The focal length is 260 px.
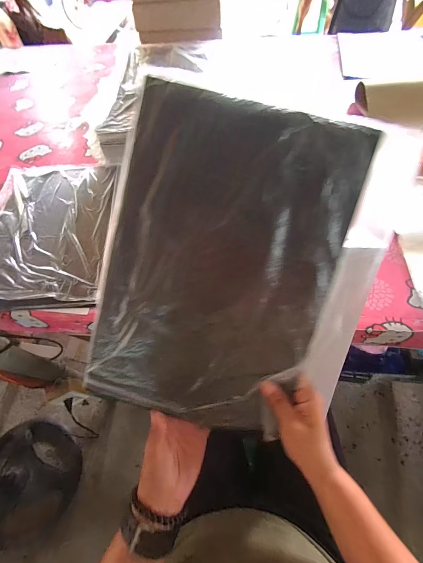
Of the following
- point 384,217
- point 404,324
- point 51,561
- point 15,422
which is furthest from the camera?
point 15,422

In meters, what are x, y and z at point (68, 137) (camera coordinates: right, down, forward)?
(-0.406, -0.414, 0.733)

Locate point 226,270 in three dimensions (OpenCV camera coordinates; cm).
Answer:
(1.7, -1.2, 28.8)

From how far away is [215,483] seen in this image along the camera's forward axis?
0.469 m

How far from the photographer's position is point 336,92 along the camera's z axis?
779 millimetres

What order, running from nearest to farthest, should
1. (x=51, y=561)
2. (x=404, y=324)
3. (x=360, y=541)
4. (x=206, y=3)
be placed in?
(x=360, y=541) < (x=404, y=324) < (x=206, y=3) < (x=51, y=561)

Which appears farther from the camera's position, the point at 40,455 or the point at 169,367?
the point at 40,455

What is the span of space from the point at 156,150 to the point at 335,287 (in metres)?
0.244

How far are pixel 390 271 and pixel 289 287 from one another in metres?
0.293

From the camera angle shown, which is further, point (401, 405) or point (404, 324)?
point (401, 405)

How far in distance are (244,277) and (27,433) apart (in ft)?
4.338

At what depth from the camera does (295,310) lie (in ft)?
0.924

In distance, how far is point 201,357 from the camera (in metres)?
0.310

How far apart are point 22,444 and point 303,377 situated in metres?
1.317

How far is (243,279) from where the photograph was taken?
28.6cm

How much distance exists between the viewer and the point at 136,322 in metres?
0.313

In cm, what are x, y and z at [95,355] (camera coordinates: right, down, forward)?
(-14.5, 9.2, 32.5)

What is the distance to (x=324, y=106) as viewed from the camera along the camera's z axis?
71.1cm

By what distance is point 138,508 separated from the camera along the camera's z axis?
0.281 metres

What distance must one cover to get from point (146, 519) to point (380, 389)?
1171 mm

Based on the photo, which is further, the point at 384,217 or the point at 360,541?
the point at 384,217

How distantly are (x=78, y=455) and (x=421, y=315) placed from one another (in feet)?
4.307

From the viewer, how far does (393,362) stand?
2.944 ft
